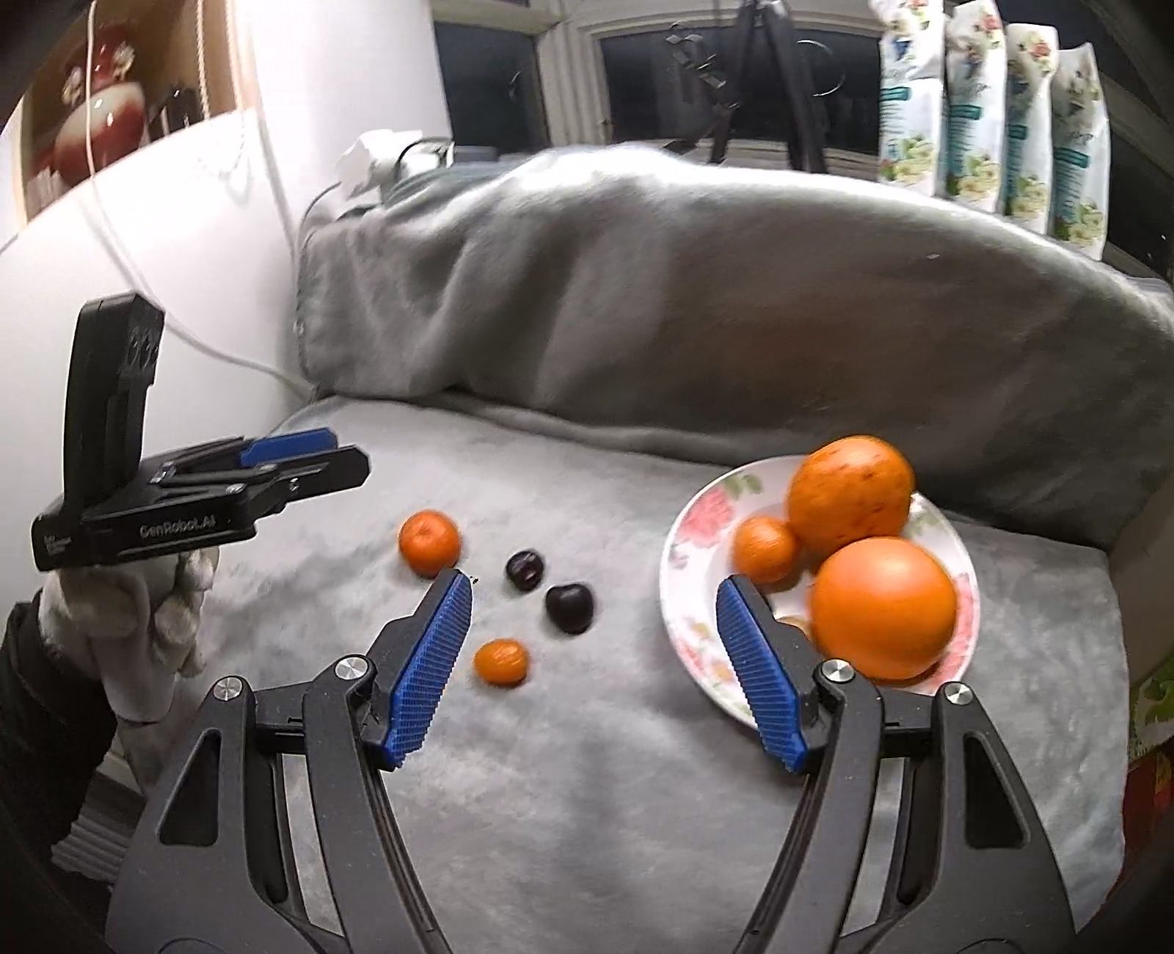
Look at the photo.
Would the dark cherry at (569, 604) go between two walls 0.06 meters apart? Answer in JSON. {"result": true}
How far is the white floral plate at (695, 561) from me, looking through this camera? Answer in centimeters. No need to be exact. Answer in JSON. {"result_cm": 23}
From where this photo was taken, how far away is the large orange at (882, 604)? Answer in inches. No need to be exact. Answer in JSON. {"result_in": 6}
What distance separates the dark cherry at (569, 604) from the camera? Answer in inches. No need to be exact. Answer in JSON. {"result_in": 9}
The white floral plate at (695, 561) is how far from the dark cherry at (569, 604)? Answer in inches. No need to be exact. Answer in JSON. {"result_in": 3}
